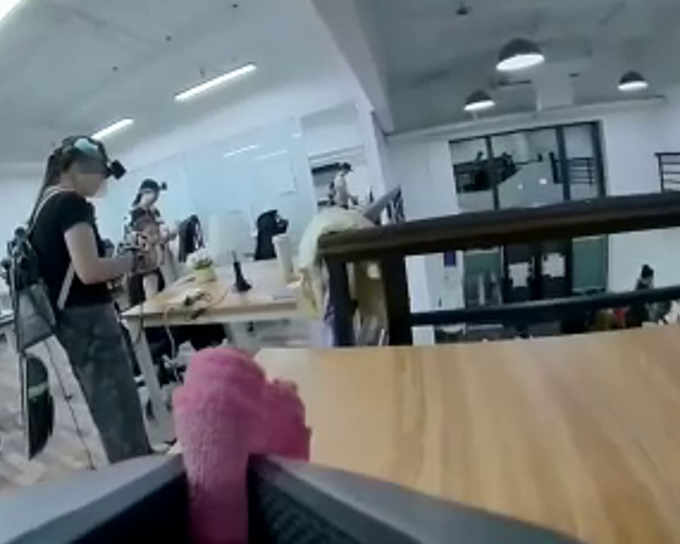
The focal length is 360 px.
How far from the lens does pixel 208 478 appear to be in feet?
0.280

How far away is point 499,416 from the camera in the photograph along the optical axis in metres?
0.556

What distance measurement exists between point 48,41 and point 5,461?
4231mm

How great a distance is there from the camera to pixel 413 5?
3.619 m

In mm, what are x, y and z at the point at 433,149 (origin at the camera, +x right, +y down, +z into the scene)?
(1557, -1961, 5909)

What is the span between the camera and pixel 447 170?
5.957 meters

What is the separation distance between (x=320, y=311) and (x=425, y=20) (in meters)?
4.383

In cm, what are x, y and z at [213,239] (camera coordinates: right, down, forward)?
(-53.9, -14.5, 148.7)

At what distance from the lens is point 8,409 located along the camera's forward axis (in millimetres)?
1975

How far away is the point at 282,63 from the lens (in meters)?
4.895

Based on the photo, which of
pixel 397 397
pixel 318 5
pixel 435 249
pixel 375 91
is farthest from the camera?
pixel 375 91

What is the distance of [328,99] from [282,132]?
2.616 feet

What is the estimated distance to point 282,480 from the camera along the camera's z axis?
8.5 cm

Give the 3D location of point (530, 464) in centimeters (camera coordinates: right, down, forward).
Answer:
(26.4, 24.4, 44.7)

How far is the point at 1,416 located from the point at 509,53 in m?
5.679

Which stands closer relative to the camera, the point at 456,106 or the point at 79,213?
the point at 79,213

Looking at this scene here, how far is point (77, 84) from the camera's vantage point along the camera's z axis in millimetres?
3775

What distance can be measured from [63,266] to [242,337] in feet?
7.135

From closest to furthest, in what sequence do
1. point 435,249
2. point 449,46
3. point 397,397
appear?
point 397,397 → point 435,249 → point 449,46

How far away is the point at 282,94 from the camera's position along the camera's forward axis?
204.77 inches

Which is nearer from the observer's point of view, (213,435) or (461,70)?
(213,435)

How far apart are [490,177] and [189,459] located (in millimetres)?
6458

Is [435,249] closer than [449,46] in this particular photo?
Yes
